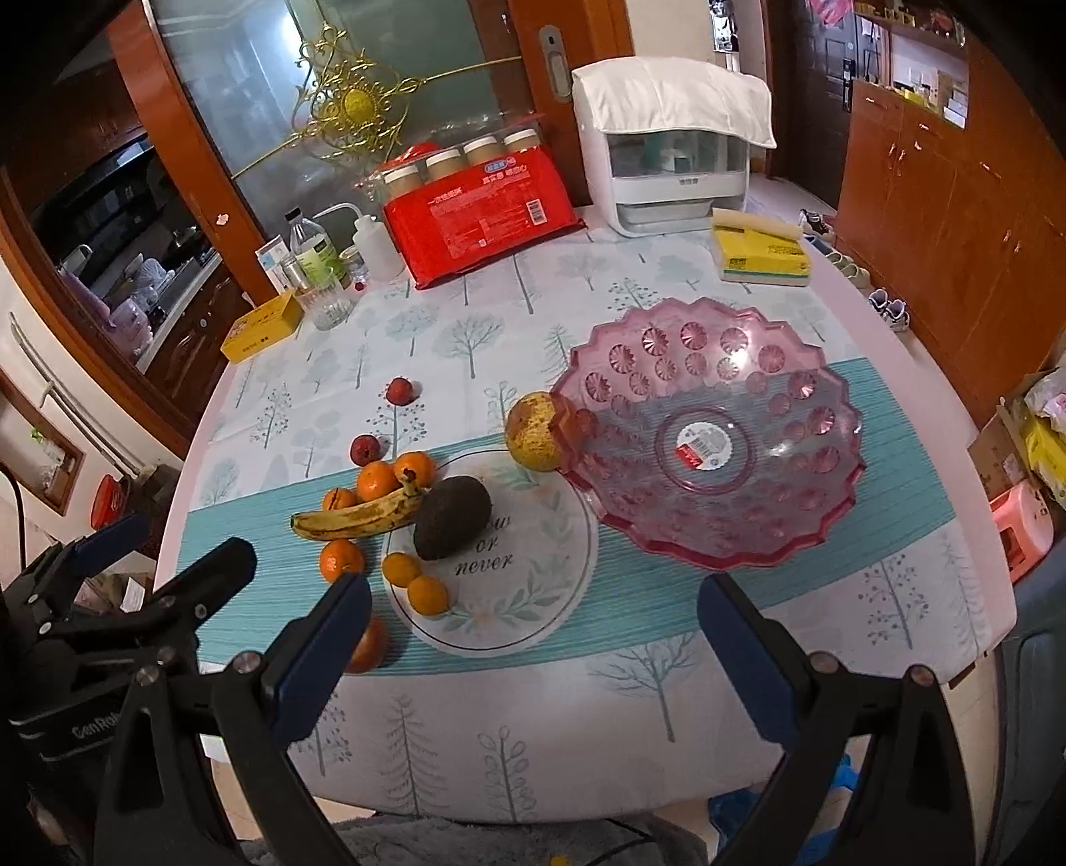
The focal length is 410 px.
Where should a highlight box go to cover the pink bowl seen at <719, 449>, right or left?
right

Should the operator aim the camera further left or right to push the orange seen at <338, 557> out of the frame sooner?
right

